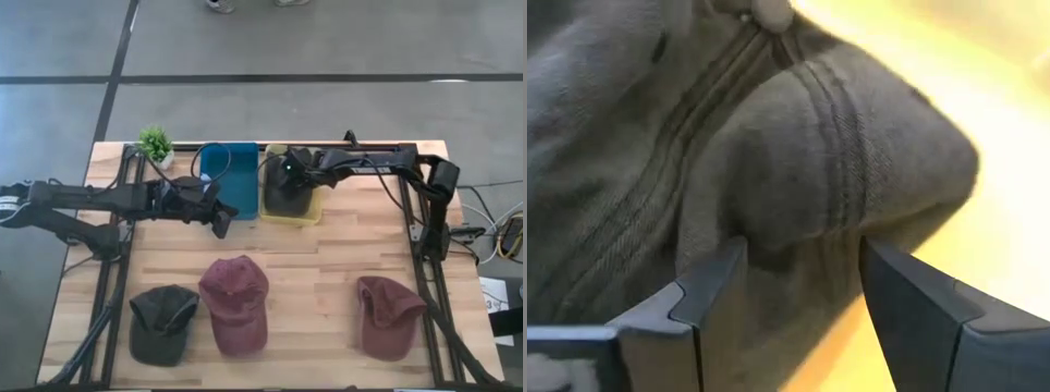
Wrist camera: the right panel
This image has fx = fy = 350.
The gap from the gripper tips to the crown near (x=805, y=164) is around 2.9 centimetres.
